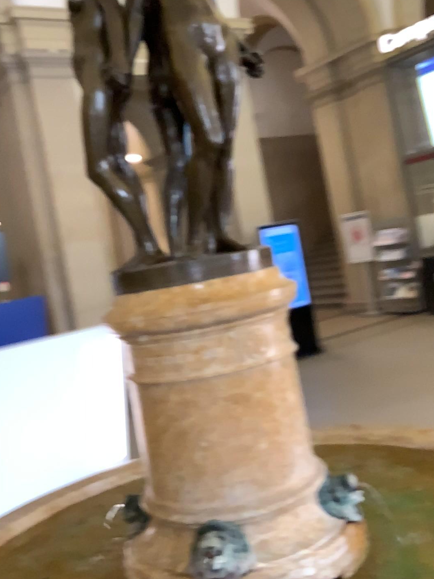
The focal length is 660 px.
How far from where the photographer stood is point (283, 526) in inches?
63.8

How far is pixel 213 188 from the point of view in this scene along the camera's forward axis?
1.64m

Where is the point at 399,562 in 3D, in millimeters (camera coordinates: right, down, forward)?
(470, 701, 1760)

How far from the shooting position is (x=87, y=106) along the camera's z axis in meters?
1.67

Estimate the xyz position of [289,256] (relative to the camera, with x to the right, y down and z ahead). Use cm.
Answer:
(19, -9, 177)

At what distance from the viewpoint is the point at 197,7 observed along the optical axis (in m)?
1.59

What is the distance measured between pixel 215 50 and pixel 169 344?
2.42ft

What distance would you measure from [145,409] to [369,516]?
0.79 m

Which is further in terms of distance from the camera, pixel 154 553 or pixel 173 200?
pixel 173 200

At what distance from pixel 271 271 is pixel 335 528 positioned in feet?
2.13

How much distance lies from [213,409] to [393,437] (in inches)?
43.4

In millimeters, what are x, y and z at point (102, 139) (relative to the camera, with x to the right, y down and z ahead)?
(-298, -390, 1693)

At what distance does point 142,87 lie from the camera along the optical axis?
1.79 m

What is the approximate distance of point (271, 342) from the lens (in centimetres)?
162

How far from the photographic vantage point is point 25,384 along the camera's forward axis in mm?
4837

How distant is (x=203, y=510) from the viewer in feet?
5.32

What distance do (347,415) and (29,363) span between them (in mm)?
2760

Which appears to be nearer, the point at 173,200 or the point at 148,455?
the point at 148,455

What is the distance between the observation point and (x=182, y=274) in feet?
5.29

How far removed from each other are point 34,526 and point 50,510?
0.31 feet
